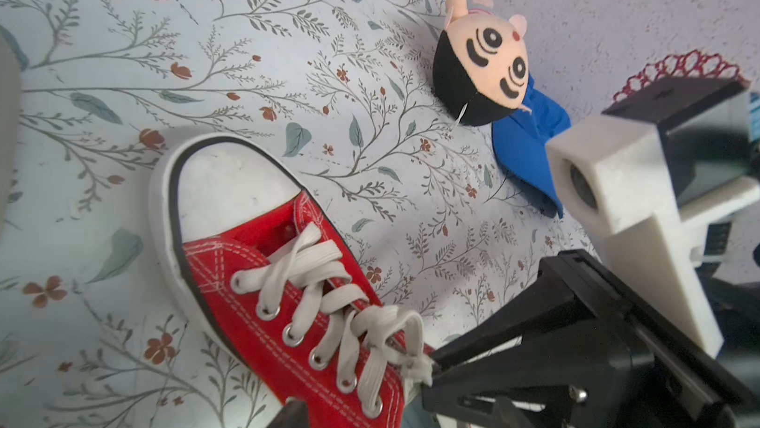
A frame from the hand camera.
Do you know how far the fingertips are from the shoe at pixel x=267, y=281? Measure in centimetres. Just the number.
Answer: 9.0
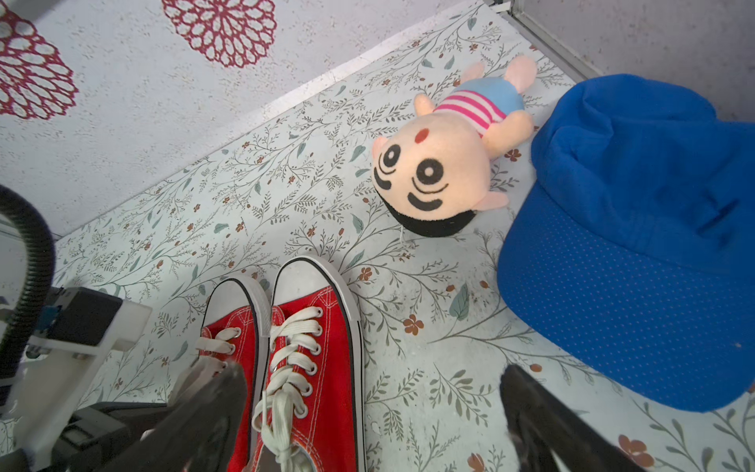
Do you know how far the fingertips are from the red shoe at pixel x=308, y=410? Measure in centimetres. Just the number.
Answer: 13.3
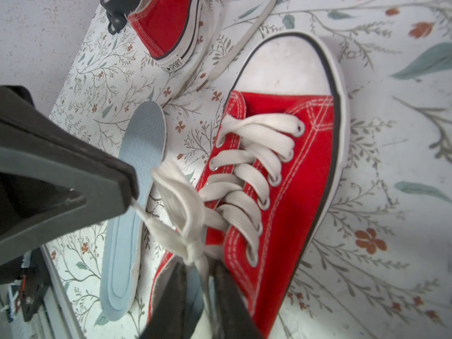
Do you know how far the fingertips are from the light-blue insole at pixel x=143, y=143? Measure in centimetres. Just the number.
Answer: 18.8
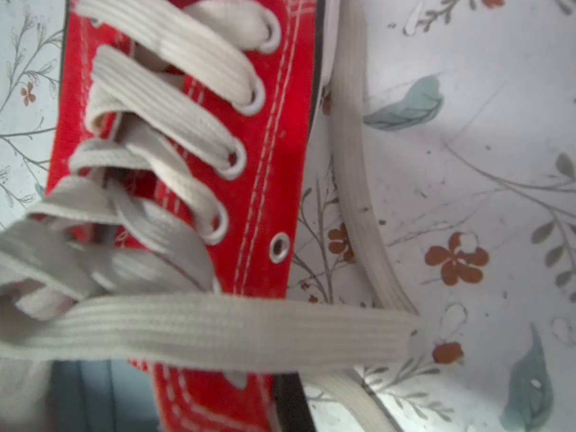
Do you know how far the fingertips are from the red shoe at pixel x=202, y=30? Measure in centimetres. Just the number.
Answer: 8.9
